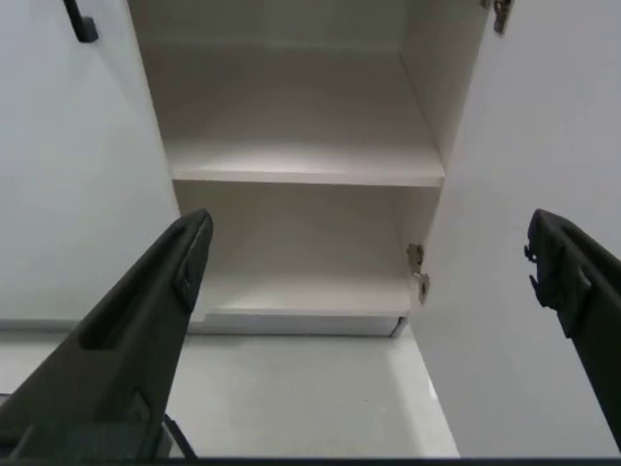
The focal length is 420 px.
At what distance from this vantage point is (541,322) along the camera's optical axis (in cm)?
36.1

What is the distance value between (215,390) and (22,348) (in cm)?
37.3

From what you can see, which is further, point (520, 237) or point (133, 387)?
point (520, 237)

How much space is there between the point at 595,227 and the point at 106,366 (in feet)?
1.064

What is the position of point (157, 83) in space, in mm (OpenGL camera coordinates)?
(-246, 242, -701)

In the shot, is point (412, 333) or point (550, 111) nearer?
point (550, 111)

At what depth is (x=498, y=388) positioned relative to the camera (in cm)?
44.4

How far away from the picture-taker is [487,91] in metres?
0.437

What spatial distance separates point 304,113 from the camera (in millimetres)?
632

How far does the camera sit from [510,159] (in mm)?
400

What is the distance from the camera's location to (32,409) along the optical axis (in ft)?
0.209

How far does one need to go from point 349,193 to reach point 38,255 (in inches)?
21.38

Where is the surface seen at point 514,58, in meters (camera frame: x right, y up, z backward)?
(0.193, 0.165, -0.383)

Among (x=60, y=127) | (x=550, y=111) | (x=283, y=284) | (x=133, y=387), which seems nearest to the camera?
(x=133, y=387)

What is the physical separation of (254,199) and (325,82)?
278mm

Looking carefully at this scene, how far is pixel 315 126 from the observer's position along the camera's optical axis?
0.603m

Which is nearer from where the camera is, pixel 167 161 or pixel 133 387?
pixel 133 387

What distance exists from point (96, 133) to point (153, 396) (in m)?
0.519

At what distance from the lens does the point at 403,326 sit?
753 millimetres

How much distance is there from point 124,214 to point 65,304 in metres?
0.287

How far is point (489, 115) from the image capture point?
436 mm

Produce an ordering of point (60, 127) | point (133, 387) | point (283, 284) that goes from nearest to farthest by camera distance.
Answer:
point (133, 387) < point (60, 127) < point (283, 284)

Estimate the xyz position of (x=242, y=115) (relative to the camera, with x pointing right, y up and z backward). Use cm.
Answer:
(-9.9, 17.2, -63.0)
